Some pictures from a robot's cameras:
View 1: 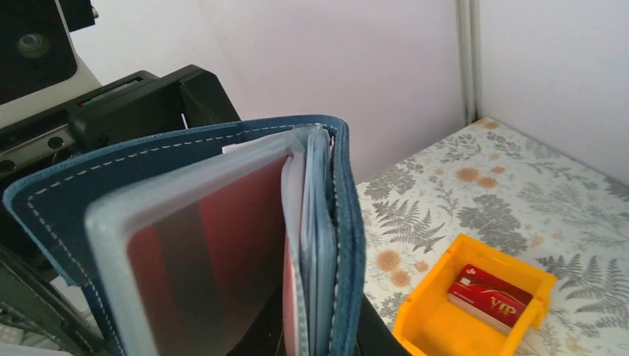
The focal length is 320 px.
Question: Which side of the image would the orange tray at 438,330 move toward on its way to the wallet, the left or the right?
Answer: Left.

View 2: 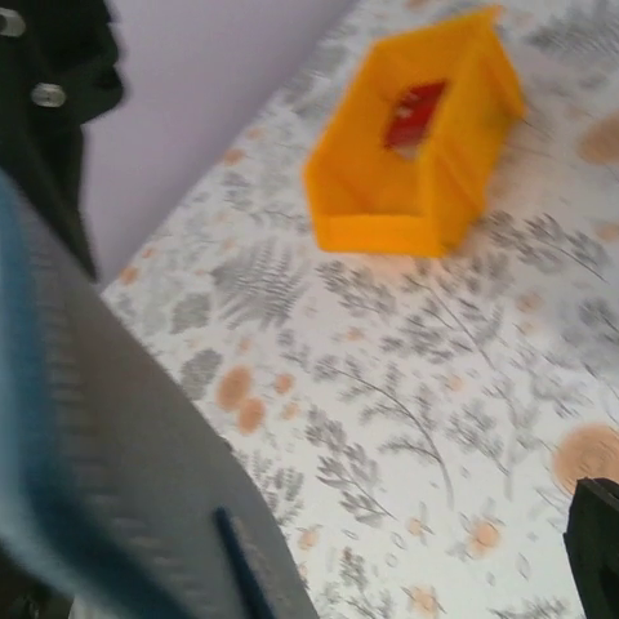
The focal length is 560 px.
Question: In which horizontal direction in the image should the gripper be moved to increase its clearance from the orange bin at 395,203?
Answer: Left.

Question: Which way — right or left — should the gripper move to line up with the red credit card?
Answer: Right.

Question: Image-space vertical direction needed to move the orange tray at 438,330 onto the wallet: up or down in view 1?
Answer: Up.

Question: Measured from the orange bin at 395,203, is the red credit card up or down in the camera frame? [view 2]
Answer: Up.

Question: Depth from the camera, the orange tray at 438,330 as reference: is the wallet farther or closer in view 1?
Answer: Closer.

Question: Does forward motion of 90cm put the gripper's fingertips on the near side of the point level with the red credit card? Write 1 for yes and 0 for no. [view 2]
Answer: 0

